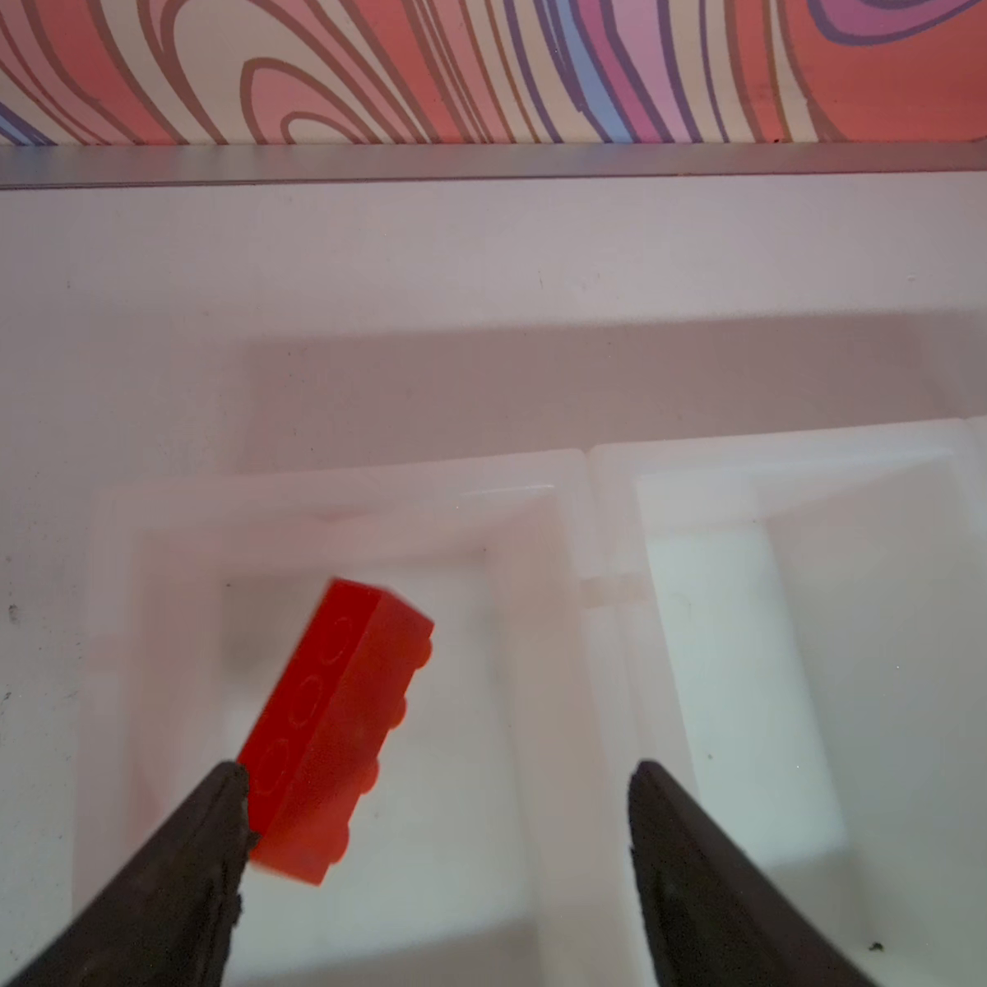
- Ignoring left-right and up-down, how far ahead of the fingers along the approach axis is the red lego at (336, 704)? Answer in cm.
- 3.6 centimetres
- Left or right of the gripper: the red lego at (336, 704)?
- left
